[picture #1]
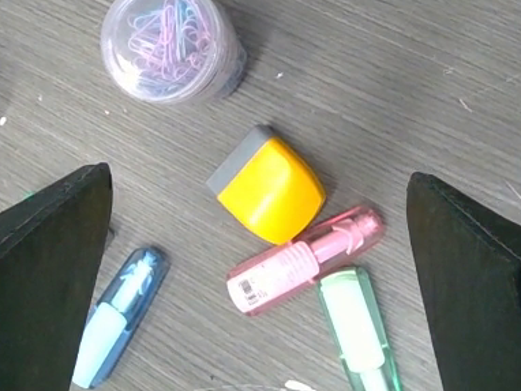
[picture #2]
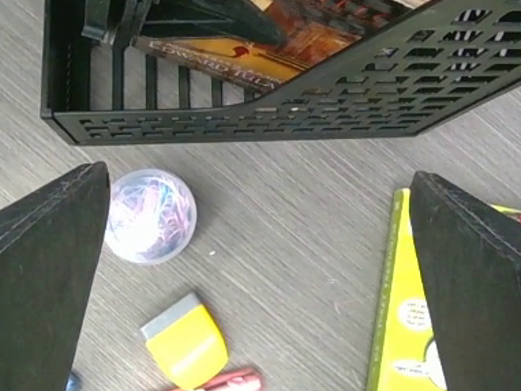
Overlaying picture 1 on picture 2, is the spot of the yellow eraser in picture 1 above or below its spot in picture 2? above
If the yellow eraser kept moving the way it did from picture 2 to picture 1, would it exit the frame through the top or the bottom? the top
